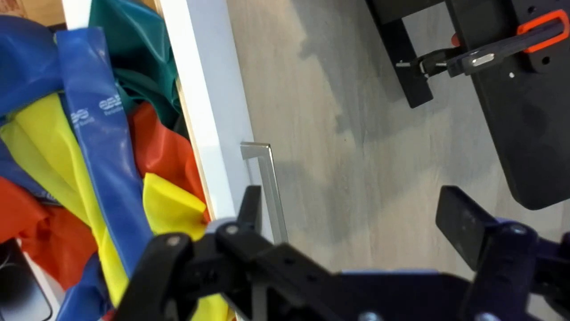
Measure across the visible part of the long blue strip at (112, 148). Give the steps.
Actual size ≈ 4.4 cm
Edge pixels: (83, 157), (131, 143)
Apparent size = √((131 - 83)² + (157 - 143)²) = 50 px
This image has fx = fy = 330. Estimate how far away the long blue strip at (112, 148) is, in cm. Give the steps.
Depth = focal length × actual size / apparent size = 330 × 4.4 / 50 = 29.0 cm
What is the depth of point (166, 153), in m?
0.306
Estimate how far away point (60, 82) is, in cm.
29.6
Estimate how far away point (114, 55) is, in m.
0.293
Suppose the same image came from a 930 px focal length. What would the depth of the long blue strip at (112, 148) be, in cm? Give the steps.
Depth = focal length × actual size / apparent size = 930 × 4.4 / 50 = 81.8 cm
